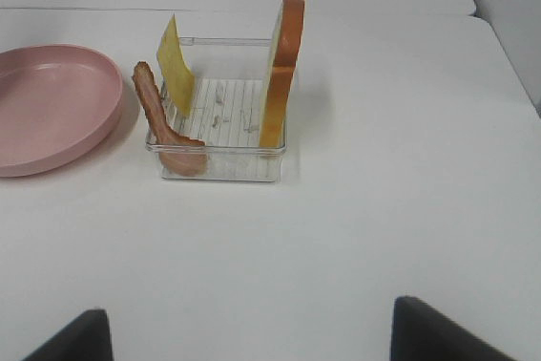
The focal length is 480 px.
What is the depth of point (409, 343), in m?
0.108
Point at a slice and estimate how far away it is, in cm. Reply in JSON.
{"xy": [289, 24], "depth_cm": 41.1}
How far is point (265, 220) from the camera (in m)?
0.446
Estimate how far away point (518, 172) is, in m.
0.477
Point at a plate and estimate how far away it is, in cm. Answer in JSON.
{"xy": [27, 110], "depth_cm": 54.6}
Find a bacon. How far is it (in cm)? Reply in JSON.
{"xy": [188, 164], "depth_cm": 46.5}
